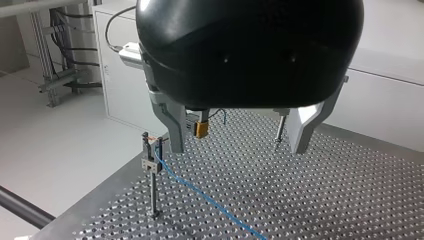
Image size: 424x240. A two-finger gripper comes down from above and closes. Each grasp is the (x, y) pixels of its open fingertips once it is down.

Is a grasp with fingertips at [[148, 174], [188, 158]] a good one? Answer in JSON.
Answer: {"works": false, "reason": "misses"}

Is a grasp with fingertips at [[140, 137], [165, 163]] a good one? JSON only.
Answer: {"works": true}

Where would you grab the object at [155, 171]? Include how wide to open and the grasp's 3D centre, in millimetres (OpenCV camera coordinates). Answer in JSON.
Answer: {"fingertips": [[135, 151], [164, 146]], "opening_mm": 46, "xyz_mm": [-100, 34, 471]}

